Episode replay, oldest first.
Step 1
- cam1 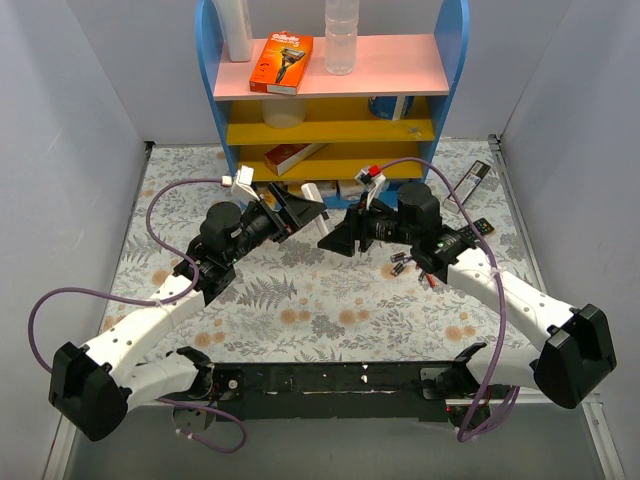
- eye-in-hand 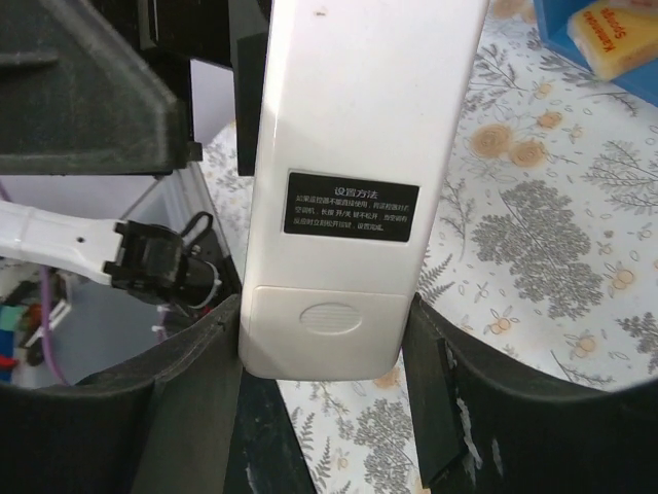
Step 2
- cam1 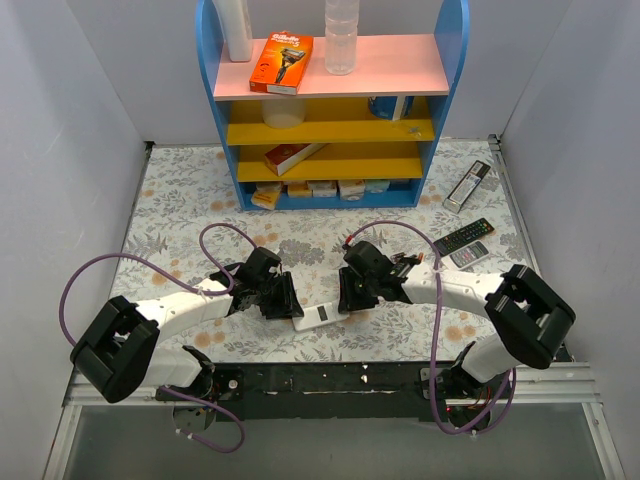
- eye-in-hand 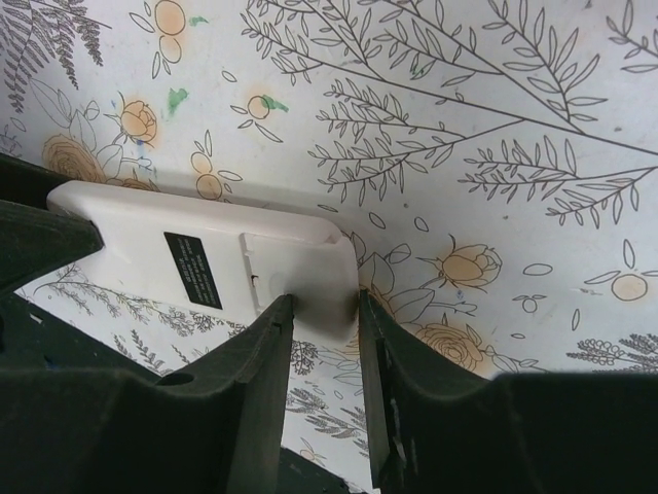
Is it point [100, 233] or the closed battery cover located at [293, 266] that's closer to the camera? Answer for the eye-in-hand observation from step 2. the closed battery cover located at [293, 266]
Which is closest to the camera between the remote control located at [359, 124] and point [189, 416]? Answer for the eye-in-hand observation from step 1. point [189, 416]
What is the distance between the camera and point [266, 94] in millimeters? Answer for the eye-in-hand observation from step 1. 101 millimeters
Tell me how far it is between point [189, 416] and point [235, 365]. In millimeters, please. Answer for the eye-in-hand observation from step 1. 40 millimeters
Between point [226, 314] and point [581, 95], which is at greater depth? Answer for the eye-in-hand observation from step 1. point [581, 95]
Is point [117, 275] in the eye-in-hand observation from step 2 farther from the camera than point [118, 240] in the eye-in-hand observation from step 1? no
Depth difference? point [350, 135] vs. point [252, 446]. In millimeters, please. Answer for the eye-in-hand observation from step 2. 62 millimeters
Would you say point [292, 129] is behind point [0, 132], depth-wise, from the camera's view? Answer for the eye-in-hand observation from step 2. no
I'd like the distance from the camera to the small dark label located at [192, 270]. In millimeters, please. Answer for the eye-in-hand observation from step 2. 160 millimeters
